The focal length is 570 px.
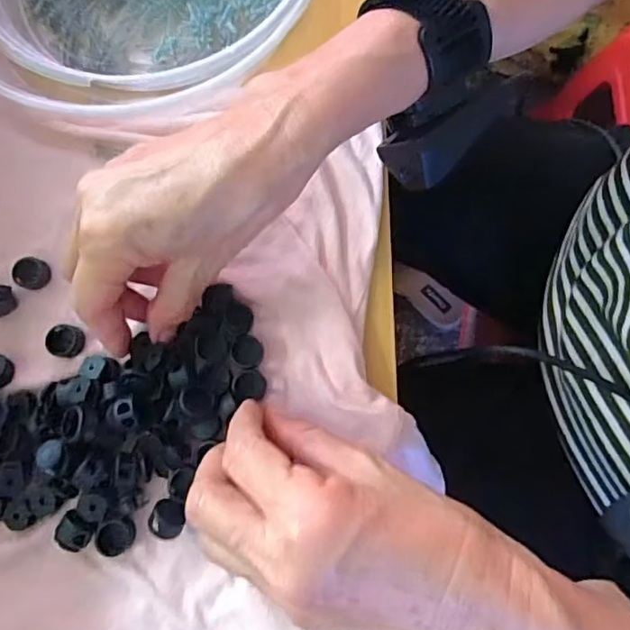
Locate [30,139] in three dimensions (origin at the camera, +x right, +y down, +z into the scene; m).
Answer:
(-0.163, -0.101, 0.318)

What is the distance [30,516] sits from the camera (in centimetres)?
28.9

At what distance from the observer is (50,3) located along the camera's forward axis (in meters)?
0.33

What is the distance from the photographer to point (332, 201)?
0.31 metres

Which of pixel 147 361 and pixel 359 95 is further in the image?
pixel 147 361

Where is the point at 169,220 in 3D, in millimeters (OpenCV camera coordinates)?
(-59, -39, 227)

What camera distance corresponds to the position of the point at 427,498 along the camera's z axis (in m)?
0.23

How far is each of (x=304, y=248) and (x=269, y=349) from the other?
0.187ft

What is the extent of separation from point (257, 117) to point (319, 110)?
0.086 ft

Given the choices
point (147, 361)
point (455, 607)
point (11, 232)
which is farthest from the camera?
point (11, 232)

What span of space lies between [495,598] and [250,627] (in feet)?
0.39

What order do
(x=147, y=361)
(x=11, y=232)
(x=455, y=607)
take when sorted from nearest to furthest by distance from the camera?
(x=455, y=607)
(x=147, y=361)
(x=11, y=232)

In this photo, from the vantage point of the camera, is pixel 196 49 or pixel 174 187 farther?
pixel 196 49

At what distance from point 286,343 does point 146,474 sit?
0.09 meters

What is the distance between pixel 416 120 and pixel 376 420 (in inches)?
5.93

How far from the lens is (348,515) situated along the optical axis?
213 millimetres

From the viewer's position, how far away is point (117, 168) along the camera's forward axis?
0.23m

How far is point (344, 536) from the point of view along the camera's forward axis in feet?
0.69

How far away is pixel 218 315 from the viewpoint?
0.30 metres

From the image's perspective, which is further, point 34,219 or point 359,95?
point 34,219

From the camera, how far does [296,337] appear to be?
0.30 metres

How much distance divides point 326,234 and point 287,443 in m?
0.11

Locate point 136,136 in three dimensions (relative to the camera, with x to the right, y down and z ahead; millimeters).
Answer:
(-103, -103, 317)
